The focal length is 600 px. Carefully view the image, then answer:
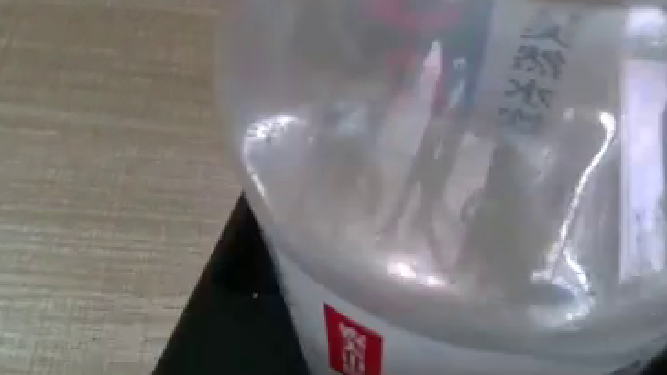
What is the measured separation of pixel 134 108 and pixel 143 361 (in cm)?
9.0

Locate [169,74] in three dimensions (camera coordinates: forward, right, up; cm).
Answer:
(23.2, -6.2, 4.4)

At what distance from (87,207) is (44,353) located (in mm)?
47

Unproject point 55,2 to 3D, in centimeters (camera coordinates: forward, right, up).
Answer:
(24.3, -11.0, 7.4)

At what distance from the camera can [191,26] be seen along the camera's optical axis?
243mm

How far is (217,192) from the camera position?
0.212 metres

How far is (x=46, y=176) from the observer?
21.1 cm

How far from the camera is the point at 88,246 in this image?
0.202 metres

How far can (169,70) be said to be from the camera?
9.17 inches

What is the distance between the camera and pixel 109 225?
0.205m

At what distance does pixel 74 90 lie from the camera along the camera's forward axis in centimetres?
22.6

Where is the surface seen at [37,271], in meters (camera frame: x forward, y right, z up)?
(0.197, -0.092, -0.026)

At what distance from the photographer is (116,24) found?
9.46 inches

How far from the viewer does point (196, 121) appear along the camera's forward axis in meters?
0.224

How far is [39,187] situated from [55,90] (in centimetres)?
3.9
